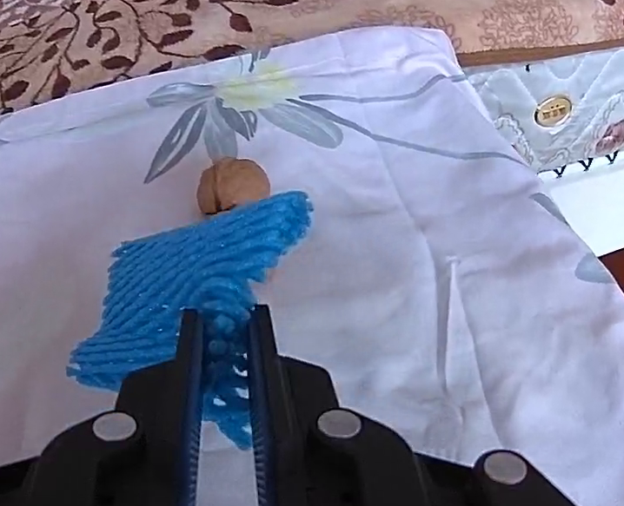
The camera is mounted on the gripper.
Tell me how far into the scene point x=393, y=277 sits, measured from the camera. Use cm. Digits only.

23.0

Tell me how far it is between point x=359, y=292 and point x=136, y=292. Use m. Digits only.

0.108

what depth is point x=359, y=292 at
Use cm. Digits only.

22.9

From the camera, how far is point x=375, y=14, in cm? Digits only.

38.5

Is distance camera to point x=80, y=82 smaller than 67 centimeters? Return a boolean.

true

